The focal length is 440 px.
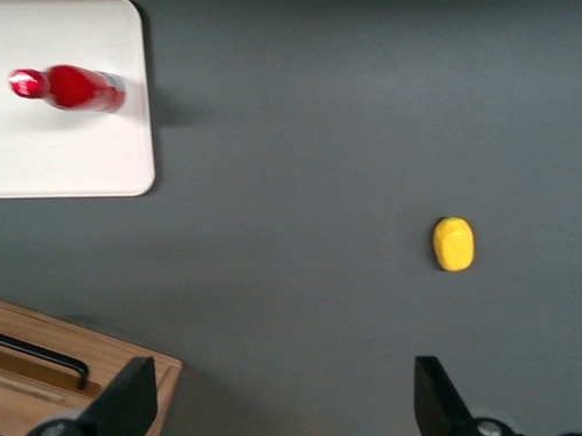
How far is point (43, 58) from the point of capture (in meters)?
0.600

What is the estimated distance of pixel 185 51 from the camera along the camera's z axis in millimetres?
594

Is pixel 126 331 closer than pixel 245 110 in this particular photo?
No

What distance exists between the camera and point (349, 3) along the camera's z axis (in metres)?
0.576

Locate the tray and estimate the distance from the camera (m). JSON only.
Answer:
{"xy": [6, 158], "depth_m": 0.631}

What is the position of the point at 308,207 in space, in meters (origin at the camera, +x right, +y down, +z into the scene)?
(0.026, -0.016, 0.639)

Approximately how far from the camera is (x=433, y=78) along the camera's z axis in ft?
1.953

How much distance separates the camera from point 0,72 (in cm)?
60.5

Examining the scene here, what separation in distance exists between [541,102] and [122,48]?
1.908 feet

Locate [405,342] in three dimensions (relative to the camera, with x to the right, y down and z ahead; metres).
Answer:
(0.181, 0.197, 0.687)

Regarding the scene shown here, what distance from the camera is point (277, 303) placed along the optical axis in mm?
674

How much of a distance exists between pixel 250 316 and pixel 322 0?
0.464m

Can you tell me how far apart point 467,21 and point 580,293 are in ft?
1.468

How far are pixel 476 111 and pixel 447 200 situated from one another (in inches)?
5.16

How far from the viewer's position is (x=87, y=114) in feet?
2.018

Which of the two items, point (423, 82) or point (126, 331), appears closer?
point (423, 82)

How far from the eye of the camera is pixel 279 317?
680 millimetres

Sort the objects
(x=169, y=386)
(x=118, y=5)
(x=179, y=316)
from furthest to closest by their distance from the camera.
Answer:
(x=179, y=316) > (x=169, y=386) > (x=118, y=5)
